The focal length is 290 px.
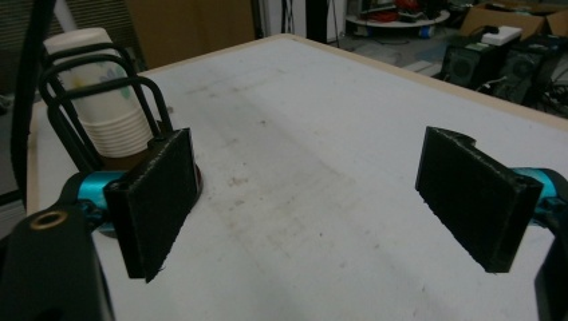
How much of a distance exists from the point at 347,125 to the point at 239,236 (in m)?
0.199

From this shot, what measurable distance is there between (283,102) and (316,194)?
0.627 ft

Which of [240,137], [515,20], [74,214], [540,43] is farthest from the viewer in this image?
[515,20]

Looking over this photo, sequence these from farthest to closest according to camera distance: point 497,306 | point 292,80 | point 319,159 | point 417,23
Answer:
point 417,23
point 292,80
point 319,159
point 497,306

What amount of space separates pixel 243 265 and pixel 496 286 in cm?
17.6

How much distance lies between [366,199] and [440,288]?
9.0 centimetres

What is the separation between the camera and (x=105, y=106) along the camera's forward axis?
0.291 metres

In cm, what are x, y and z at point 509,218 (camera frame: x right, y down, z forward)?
(5.2, 1.3, 6.6)

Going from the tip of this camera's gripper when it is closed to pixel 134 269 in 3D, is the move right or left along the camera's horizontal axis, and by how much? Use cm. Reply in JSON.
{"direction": "left", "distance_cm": 4.5}

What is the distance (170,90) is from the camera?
481mm

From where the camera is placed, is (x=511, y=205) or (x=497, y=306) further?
(x=497, y=306)

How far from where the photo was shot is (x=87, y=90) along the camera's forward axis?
0.810 feet

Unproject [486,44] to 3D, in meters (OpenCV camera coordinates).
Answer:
(0.879, -0.502, 1.243)

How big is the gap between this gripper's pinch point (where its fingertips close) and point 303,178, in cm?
18.0

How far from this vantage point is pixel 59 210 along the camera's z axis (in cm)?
6.4

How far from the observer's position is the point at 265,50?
0.599 metres

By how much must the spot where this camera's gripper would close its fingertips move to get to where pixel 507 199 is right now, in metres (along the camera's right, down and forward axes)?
(0.043, 0.001, -0.046)

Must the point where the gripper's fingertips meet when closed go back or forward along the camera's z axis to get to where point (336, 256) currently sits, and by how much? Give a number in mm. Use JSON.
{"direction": "forward", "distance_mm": 109}

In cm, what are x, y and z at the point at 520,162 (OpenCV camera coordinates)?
(23.4, 0.1, 28.4)

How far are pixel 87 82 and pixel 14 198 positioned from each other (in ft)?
4.913

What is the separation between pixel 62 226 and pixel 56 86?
260 millimetres

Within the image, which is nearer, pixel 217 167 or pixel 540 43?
pixel 217 167

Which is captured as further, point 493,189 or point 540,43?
point 540,43

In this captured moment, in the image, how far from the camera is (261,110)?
40.7 centimetres

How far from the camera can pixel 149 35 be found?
6.025ft

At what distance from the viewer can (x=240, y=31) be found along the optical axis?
204.2 centimetres

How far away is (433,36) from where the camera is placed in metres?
2.659
